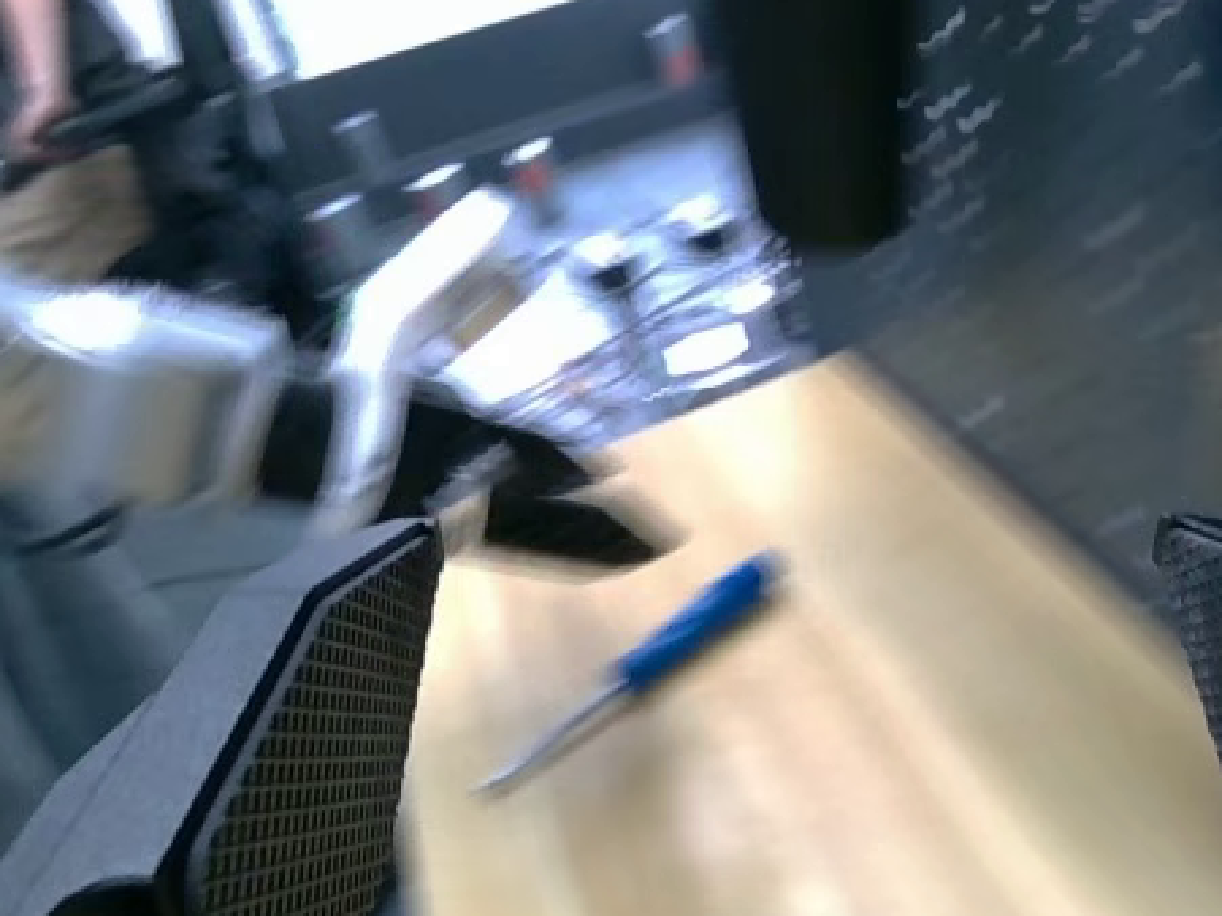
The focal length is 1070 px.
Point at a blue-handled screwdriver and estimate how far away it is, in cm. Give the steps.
Position in the image: (738, 594)
Edges: (483, 792), (778, 563)
Apparent span = √((778 - 483)² + (792 - 563)²) = 373 px
True span ≈ 15.3 cm
Depth = focal length × true span / apparent span = 1070 × 15.3 / 373 = 43.9 cm
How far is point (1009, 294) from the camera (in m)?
0.40
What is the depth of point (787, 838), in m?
0.36
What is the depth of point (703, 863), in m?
0.36
